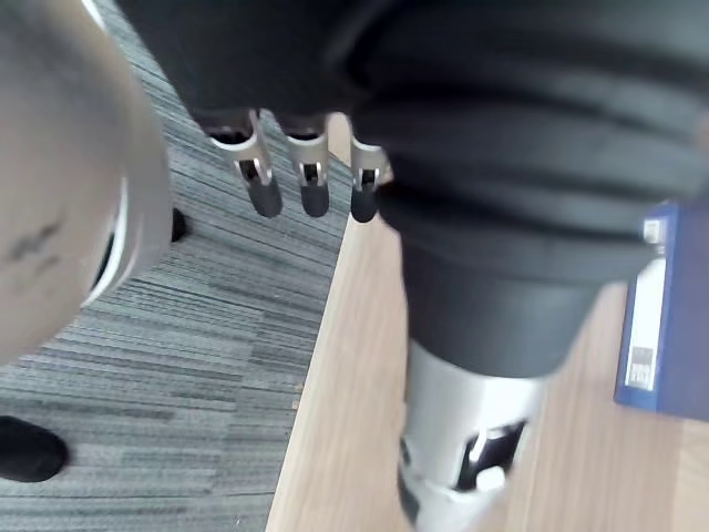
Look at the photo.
distance from camera to pixel x=244, y=194 in inches?
22.9 inches

depth from camera for pixel x=101, y=251
Report lengths in inches.
5.0 inches

What is the true 3D distance from pixel x=101, y=251 to pixel x=141, y=407 in inches?
19.2 inches

